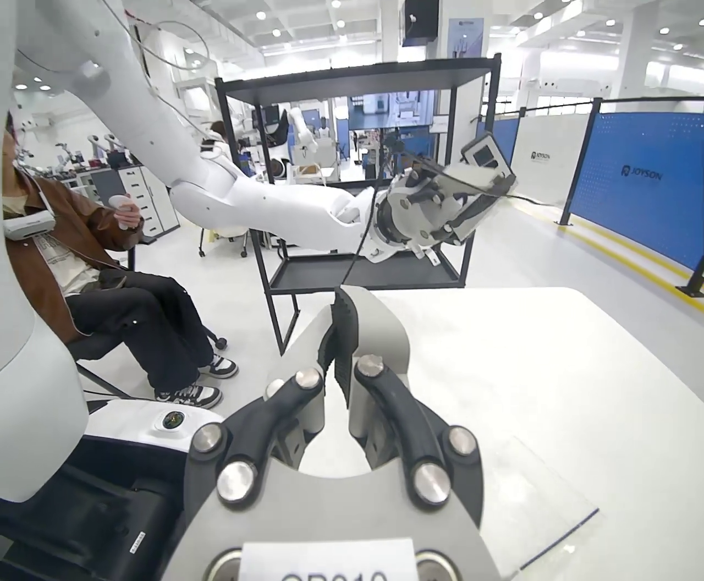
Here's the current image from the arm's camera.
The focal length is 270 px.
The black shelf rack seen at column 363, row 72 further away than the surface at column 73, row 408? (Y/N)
Y.

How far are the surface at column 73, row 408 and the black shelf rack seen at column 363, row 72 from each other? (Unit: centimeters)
Approx. 84.5 cm.

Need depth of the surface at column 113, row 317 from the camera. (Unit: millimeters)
Approx. 703 mm.

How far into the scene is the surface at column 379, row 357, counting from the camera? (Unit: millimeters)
Approx. 85 mm.

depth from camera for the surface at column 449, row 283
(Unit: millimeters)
Approx. 877 mm.

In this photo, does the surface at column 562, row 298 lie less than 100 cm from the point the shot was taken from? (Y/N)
Y.

